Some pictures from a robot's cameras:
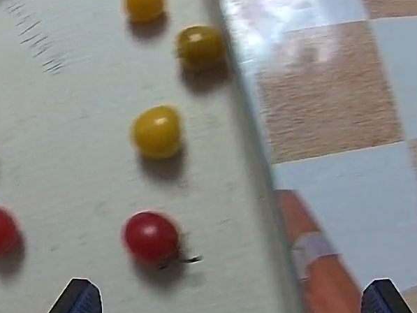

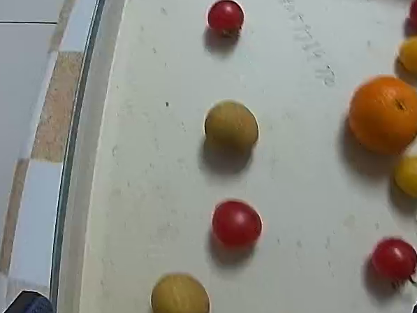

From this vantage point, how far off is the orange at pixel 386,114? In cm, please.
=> 19.3
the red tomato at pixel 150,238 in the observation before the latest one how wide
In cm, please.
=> 2.2
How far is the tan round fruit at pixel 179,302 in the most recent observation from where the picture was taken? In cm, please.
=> 18.0
